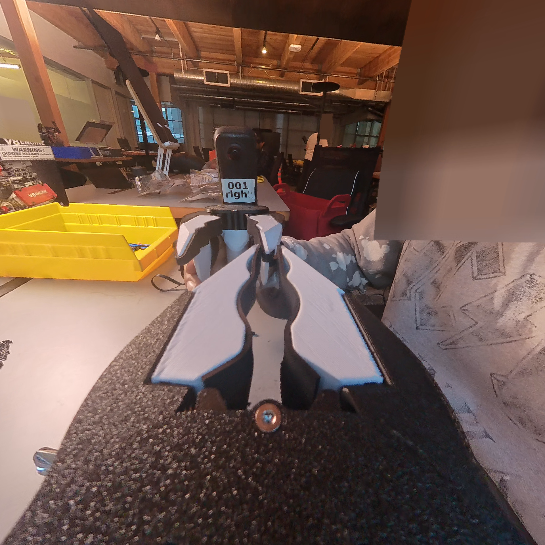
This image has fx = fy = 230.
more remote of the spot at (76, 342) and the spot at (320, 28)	the spot at (320, 28)
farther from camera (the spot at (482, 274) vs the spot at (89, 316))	the spot at (89, 316)
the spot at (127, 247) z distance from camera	40.4 cm
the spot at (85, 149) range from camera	261.8 cm
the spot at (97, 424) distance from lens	5.4 cm
